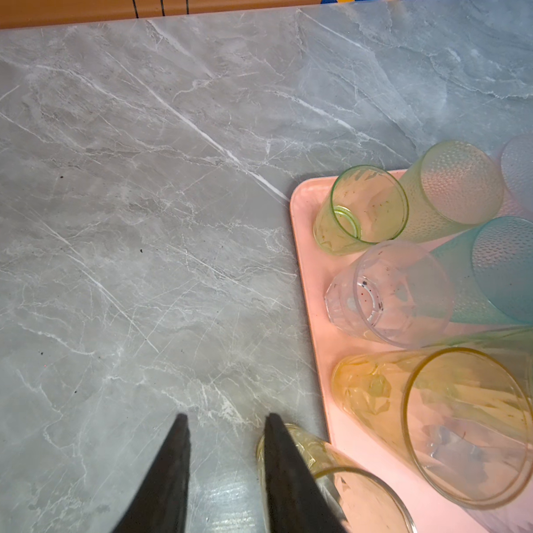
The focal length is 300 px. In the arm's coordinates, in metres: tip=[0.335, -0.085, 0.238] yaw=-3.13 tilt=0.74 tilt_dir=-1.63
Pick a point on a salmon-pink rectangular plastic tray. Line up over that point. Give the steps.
Salmon-pink rectangular plastic tray: at (439, 517)
Spot straight below the gripper: (215, 374)
Gap right in the picture ≈ 0.220 m
Gap up in the picture ≈ -0.125 m
Picture right, in the arm's axes = (cos(yaw), sin(yaw)) = (cos(-3.13), sin(-3.13)) = (-1.000, -0.012)
Picture up, in the arm's axes = (-sin(yaw), cos(yaw)) = (0.012, -1.000)
Move = gap right × picture right + gap up × picture up = 0.220 × (-1.000, -0.012) + (-0.125) × (0.012, -1.000) = (-0.222, 0.122) m
New position = tip + move = (0.335, -0.085) + (-0.222, 0.122) = (0.113, 0.037) m
Length of the move = √((-0.222)² + 0.122²) = 0.253 m
Lined up already (within 0.02 m)? 0.253 ≥ 0.02, so no
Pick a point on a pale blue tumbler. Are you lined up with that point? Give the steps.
Pale blue tumbler: at (503, 263)
Spot straight below the gripper: (215, 374)
Gap right in the picture ≈ 0.217 m
Gap up in the picture ≈ 0.082 m
Picture right, in the arm's axes = (cos(yaw), sin(yaw)) = (cos(-3.13), sin(-3.13)) = (-1.000, -0.012)
Picture up, in the arm's axes = (-sin(yaw), cos(yaw)) = (0.012, -1.000)
Move = gap right × picture right + gap up × picture up = 0.217 × (-1.000, -0.012) + 0.082 × (0.012, -1.000) = (-0.216, -0.085) m
New position = tip + move = (0.335, -0.085) + (-0.216, -0.085) = (0.119, -0.170) m
Length of the move = √((-0.216)² + (-0.085)²) = 0.232 m
Lined up (within 0.02 m)? 0.232 ≥ 0.02, so no
